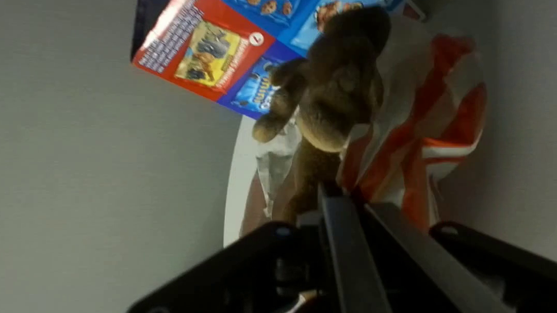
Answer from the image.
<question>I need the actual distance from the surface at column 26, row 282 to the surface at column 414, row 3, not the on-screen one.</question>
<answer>700 millimetres</answer>
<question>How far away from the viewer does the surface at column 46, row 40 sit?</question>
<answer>596 millimetres</answer>
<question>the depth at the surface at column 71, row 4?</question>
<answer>609 millimetres</answer>
